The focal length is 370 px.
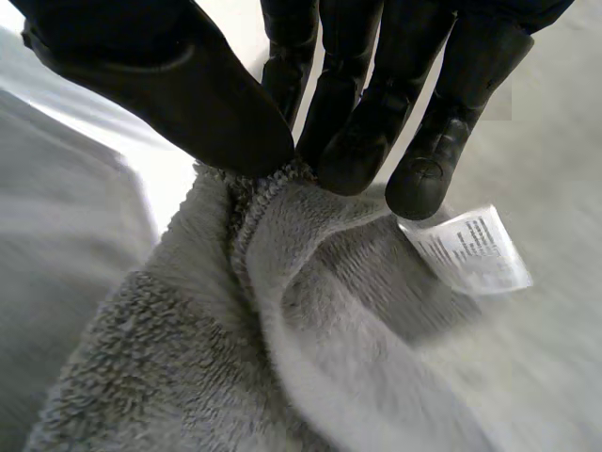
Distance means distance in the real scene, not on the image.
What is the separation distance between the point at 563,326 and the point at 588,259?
0.311 feet

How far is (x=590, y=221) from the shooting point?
19.40 inches

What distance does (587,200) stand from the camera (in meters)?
0.497

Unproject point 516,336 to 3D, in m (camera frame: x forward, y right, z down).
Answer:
(0.520, 0.311, 0.161)

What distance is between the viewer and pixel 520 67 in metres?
0.566

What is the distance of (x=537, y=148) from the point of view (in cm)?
53.9

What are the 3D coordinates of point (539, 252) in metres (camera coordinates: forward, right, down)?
(0.519, 0.342, 0.042)

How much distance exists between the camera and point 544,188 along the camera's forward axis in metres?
0.527

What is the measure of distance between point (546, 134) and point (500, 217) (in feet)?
0.442

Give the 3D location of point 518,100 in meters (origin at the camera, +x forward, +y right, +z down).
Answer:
(0.561, 0.338, -0.187)

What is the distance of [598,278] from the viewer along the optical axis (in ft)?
1.573

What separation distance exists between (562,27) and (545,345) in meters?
0.460

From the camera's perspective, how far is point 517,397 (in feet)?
1.673

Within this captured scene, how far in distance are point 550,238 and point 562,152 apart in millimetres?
125

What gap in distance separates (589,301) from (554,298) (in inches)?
1.48

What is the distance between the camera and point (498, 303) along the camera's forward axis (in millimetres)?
538

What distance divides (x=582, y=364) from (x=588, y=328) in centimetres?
4.8

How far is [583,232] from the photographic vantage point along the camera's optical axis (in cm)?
49.5
